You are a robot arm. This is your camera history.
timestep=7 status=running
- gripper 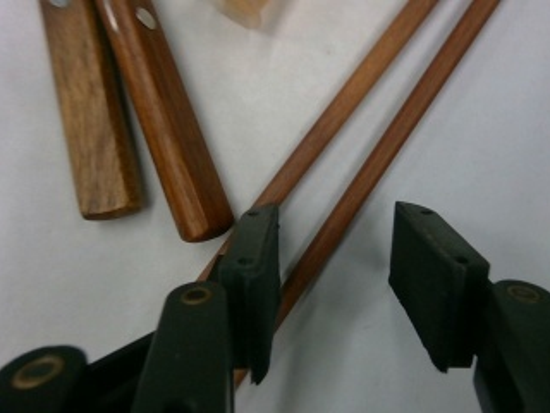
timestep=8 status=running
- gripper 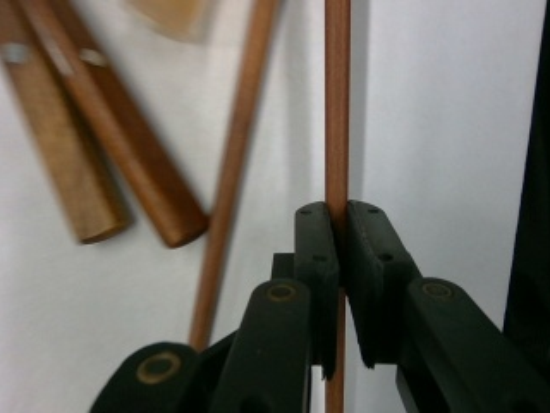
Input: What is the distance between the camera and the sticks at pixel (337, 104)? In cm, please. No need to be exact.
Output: 9 centimeters
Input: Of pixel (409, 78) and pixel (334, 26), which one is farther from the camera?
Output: Pixel (409, 78)
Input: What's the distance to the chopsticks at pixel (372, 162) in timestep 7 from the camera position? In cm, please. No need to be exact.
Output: 11 centimeters
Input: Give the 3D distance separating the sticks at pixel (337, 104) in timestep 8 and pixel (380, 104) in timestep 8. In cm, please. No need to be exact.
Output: 4 centimeters
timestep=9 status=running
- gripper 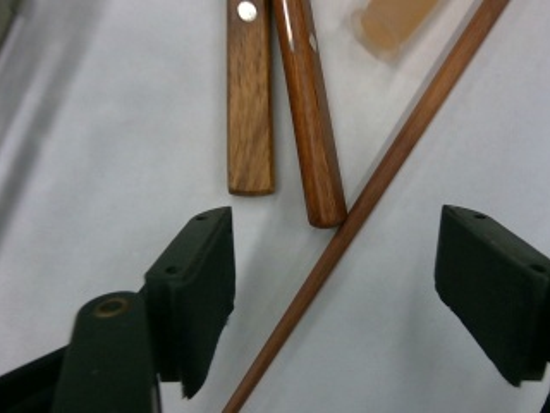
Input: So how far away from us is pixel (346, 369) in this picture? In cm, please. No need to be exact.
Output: 14 centimeters
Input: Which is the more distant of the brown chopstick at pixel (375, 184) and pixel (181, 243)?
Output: The brown chopstick at pixel (375, 184)
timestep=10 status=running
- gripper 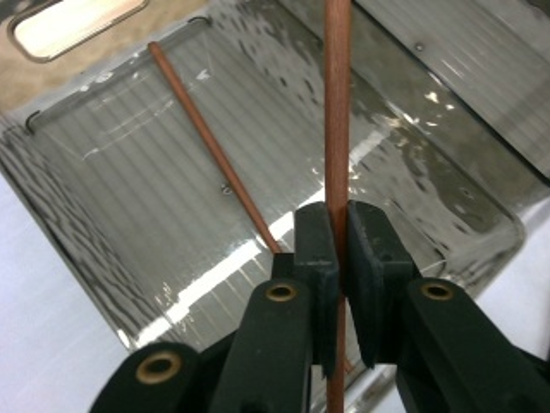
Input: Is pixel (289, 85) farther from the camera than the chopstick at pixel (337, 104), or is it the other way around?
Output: Pixel (289, 85)
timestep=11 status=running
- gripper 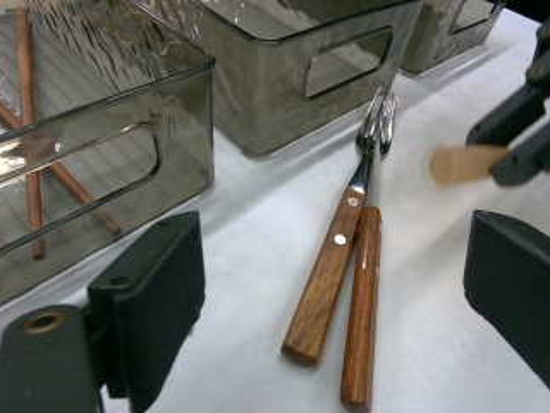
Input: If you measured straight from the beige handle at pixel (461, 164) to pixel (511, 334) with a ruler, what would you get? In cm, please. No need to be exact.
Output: 10 centimeters
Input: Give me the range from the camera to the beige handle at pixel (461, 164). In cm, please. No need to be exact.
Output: 16 centimeters
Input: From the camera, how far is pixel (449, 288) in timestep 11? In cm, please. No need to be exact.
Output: 19 centimeters
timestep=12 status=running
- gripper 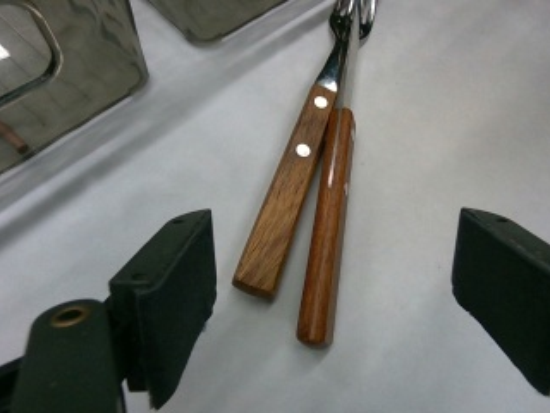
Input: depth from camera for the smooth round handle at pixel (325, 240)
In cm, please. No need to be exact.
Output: 14 centimeters
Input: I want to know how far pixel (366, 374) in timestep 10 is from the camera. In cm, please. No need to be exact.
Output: 20 centimeters
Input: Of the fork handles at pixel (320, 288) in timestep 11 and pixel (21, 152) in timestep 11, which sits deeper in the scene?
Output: The fork handles at pixel (320, 288) in timestep 11
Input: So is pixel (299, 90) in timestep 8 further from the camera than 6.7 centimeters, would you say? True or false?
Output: True
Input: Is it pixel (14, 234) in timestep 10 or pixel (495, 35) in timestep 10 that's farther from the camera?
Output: Pixel (495, 35) in timestep 10
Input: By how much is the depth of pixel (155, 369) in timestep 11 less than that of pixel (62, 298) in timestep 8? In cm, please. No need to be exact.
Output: 6 centimeters
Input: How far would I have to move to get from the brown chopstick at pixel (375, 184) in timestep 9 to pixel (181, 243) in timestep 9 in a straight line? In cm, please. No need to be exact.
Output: 8 centimeters
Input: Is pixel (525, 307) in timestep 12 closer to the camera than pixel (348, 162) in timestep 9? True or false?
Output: True
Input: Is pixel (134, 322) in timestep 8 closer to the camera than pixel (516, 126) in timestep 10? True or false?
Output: True
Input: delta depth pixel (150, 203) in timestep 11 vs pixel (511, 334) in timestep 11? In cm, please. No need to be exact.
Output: 11 centimeters
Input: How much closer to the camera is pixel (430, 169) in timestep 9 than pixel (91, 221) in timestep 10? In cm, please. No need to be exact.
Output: 10 centimeters
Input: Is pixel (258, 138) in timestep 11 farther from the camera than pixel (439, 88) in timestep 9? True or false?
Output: True
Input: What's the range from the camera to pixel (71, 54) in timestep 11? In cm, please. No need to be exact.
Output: 29 centimeters
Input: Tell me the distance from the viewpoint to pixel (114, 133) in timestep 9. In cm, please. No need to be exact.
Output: 14 centimeters
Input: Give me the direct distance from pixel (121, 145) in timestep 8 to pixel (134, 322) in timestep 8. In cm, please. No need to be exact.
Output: 6 centimeters
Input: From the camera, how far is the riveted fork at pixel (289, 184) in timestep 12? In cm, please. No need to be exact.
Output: 15 centimeters
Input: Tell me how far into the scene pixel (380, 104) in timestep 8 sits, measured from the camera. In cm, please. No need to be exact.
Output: 12 centimeters
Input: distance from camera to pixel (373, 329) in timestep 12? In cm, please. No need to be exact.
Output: 14 centimeters
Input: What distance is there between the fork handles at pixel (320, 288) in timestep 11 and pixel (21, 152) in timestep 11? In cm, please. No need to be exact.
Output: 12 centimeters
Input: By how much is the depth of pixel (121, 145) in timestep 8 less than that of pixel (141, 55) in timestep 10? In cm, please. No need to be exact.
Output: 16 centimeters
